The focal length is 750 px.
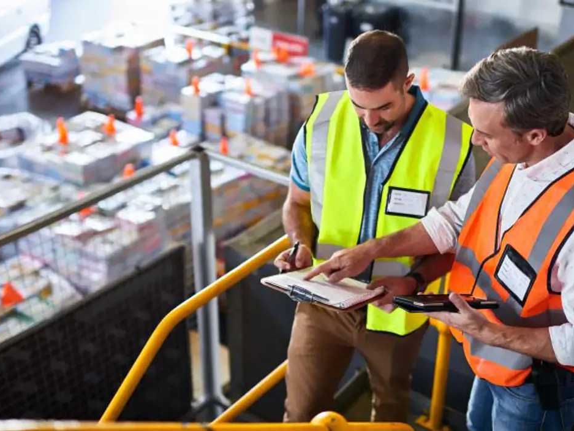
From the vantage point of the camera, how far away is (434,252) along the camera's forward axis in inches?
97.0

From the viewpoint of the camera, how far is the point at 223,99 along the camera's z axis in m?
6.83

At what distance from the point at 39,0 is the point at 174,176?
5874mm

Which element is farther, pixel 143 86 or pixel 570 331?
pixel 143 86

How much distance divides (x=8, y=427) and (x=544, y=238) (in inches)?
54.3

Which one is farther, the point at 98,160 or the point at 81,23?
the point at 81,23

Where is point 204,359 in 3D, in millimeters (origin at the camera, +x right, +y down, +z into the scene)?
(-460, 808, 4226)

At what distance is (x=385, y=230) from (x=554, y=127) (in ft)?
2.65

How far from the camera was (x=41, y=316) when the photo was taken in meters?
4.52

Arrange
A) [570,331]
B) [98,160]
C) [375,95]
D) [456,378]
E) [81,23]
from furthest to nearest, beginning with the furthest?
[81,23], [98,160], [456,378], [375,95], [570,331]

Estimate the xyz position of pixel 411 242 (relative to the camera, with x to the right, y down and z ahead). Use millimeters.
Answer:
(402, 87, 2388)

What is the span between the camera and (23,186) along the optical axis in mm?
5802

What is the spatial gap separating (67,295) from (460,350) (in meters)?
2.56

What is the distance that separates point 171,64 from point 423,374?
4979 mm

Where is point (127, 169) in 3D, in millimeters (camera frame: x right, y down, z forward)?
(-1185, -342, 5638)

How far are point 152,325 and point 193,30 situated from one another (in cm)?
527

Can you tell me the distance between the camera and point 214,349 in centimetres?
419

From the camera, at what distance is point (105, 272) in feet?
16.7

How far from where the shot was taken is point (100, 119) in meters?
6.67

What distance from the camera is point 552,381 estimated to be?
2.00 m

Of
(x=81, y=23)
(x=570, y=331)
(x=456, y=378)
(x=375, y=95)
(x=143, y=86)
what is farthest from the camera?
(x=81, y=23)

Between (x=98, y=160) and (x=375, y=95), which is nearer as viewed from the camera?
(x=375, y=95)

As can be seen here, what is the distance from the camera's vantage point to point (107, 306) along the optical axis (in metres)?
3.80
